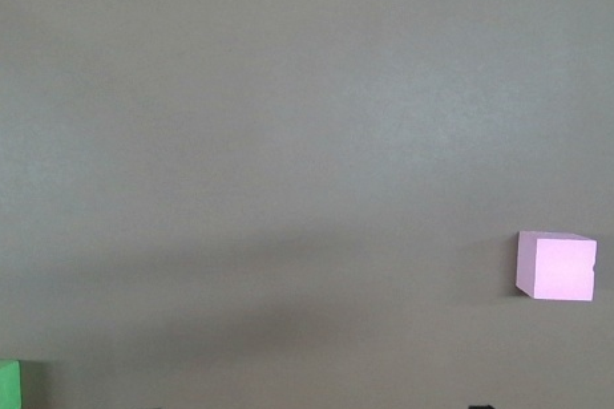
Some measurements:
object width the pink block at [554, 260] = 7.4 cm
